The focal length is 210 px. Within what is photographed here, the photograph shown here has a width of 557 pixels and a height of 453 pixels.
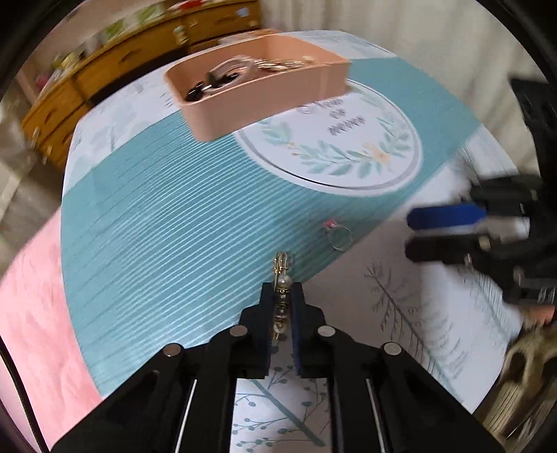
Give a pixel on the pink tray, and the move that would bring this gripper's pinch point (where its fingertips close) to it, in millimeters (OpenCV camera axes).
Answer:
(223,115), offset (-46, -139, 28)

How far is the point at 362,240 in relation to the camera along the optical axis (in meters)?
0.142

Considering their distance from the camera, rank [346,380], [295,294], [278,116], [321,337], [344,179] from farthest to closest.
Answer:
[278,116] → [344,179] → [295,294] → [321,337] → [346,380]

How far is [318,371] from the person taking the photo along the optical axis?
0.067 metres

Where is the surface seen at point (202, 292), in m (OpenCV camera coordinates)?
(-0.048, 0.036, 0.130)

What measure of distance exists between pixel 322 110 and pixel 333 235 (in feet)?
0.455

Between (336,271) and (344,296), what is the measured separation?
0.056 ft

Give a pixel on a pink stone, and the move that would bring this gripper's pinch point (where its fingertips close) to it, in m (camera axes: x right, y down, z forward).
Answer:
(338, 234), offset (0.042, -0.036, 0.013)

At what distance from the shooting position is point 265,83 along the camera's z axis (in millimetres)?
150

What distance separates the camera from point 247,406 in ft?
0.338

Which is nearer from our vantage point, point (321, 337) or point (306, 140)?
point (321, 337)

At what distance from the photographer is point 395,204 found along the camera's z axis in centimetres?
15.3

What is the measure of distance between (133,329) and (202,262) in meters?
0.075

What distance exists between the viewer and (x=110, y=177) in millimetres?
167

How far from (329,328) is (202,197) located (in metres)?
0.128

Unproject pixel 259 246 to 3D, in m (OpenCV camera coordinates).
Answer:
(-0.012, 0.007, 0.141)

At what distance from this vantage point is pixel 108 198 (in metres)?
0.158

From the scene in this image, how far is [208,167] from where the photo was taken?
0.164 m

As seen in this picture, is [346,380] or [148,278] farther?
[148,278]
